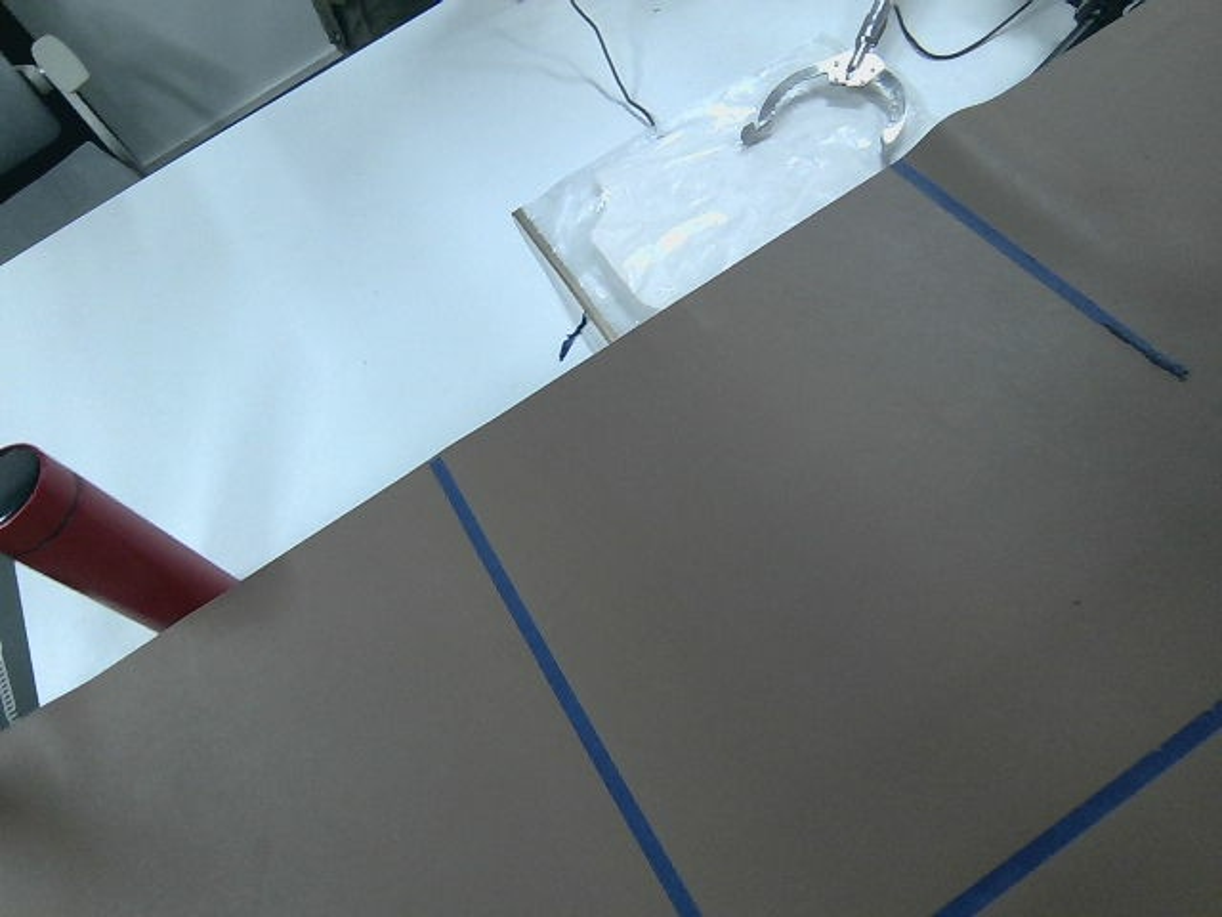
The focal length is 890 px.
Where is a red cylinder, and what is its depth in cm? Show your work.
Pixel: (65, 530)
Edge pixels: (72, 587), (124, 507)
Size in pixels = sqrt((124 - 72)**2 + (587 - 507)**2) = 95 px
True size ~ 6.0 cm
Depth = focal length * true size / size in pixels = 890 * 6.0 / 95 = 56.2 cm
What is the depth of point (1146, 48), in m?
0.66
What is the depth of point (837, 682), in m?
0.49
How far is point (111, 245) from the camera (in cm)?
101.8
